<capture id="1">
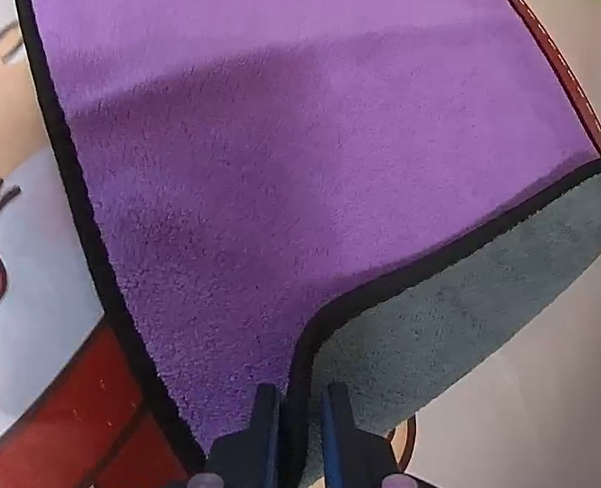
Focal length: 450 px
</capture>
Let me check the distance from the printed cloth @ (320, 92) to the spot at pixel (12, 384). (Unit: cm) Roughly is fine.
16 cm
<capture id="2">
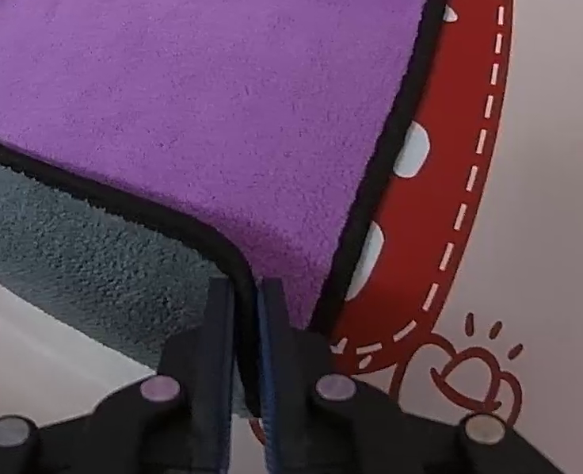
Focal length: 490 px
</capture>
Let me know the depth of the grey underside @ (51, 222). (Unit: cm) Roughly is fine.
15 cm
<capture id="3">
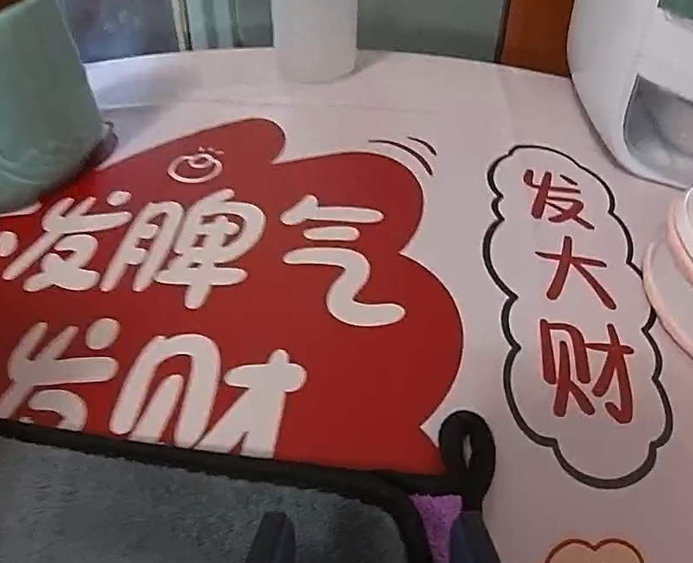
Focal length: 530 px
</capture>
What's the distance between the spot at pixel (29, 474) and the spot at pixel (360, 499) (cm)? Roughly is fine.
12 cm
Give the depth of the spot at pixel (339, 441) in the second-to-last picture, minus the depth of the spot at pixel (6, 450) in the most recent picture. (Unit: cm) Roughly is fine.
-9 cm
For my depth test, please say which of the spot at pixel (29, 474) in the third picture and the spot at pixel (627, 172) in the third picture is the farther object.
the spot at pixel (627, 172) in the third picture
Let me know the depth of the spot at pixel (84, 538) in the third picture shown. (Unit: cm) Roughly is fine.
15 cm
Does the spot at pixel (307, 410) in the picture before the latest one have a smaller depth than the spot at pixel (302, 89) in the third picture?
yes
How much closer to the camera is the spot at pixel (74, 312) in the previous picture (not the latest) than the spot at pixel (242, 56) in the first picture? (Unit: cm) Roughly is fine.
3 cm
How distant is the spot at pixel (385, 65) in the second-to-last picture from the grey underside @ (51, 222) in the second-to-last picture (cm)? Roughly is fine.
12 cm
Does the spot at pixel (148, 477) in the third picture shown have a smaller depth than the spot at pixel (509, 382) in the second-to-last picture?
no
